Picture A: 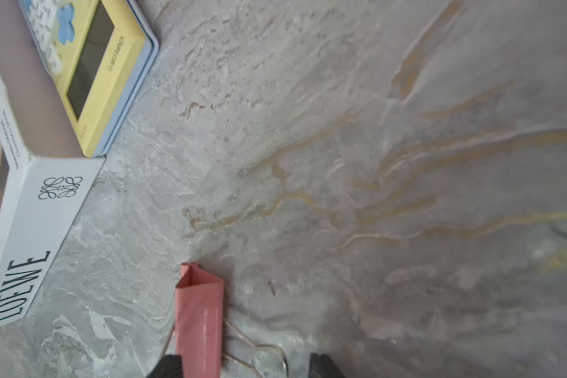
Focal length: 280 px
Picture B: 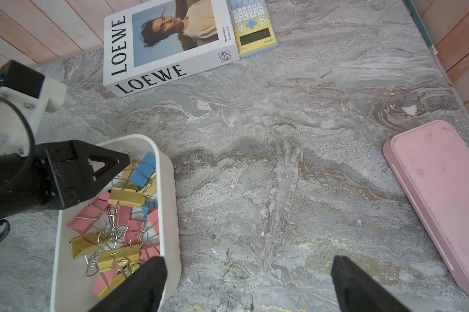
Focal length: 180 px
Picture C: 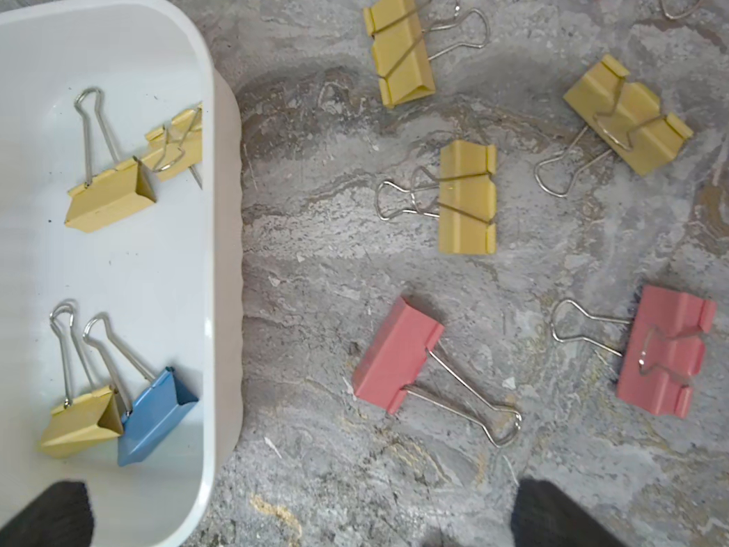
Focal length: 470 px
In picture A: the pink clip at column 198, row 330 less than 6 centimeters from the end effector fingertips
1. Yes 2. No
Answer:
1
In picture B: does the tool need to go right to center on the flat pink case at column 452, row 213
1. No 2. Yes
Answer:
2
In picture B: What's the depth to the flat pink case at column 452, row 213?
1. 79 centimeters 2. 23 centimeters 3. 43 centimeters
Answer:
2
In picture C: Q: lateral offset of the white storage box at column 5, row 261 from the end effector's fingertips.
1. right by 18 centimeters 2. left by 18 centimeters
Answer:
2
